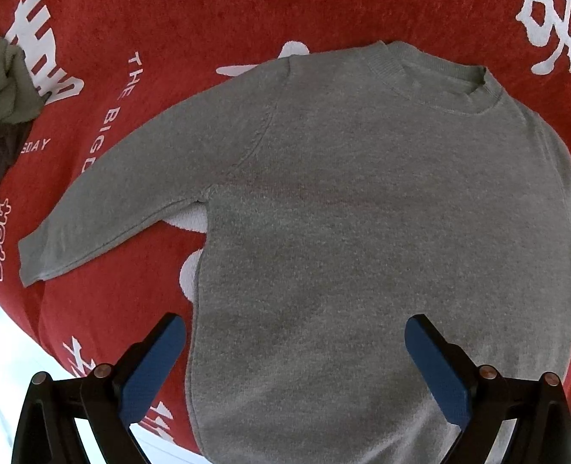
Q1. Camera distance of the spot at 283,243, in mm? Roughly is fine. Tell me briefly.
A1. 193 mm.

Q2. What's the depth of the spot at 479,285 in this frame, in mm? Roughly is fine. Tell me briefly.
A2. Looks like 161 mm.

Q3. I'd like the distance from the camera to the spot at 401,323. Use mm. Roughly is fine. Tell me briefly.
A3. 168 mm from the camera.

